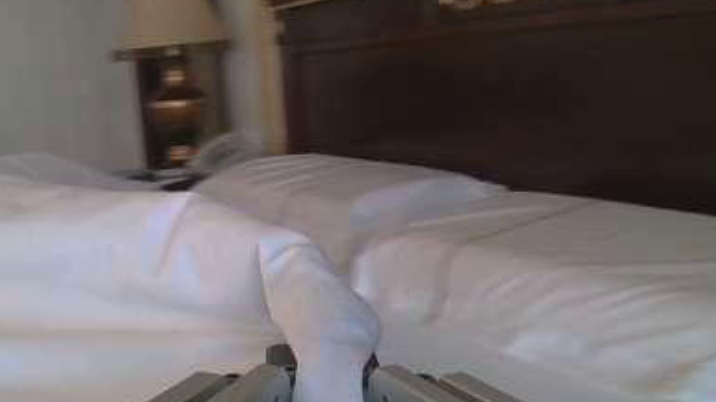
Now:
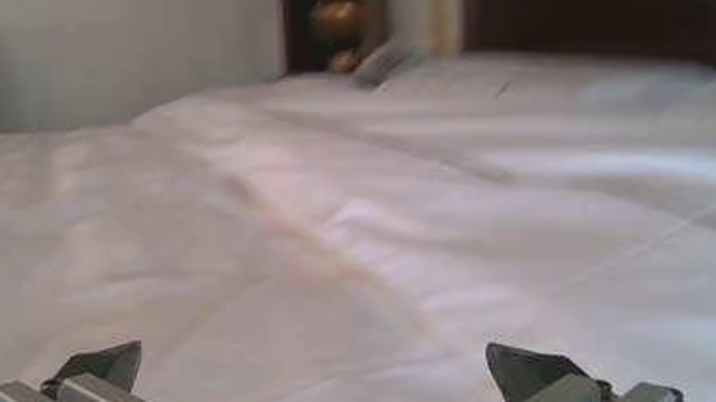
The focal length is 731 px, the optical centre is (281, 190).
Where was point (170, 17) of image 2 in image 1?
[21, 105]
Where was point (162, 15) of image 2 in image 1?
[14, 104]
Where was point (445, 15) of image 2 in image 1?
[272, 108]
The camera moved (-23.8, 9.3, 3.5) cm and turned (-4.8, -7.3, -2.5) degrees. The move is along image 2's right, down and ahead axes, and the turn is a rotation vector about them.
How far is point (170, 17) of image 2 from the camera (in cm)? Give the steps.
Same point in image 1: (21, 105)
Lens distortion: small
Without the rotation = (21, 105) rotated by (4.8, 7.3, 2.5) degrees = (124, 37)
Disparity in x = 124 − 170 = -46 px
Pixels from centre = 124 − 281 = -157 px
Depth = (focal length × move right − pixels from centre × move ahead) / disparity = (731 × (-23.8) − (-157) × 3.5) / (-46) = (-17397.8 − (-549.5)) / (-46) = -16848.3 / (-46) = 366.3 cm
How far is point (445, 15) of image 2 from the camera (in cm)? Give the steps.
Same point in image 1: (272, 108)
Lens distortion: small
Without the rotation = (272, 108) rotated by (4.8, 7.3, 2.5) degrees = (371, 46)
Disparity in x = 371 − 445 = -74 px
Pixels from centre = 371 − 281 = 90 px
Depth = (focal length × move right − pixels from centre × move ahead) / disparity = (731 × (-23.8) − 90 × 3.5) / (-74) = (-17397.8 − 315) / (-74) = -17712.8 / (-74) = 239.4 cm
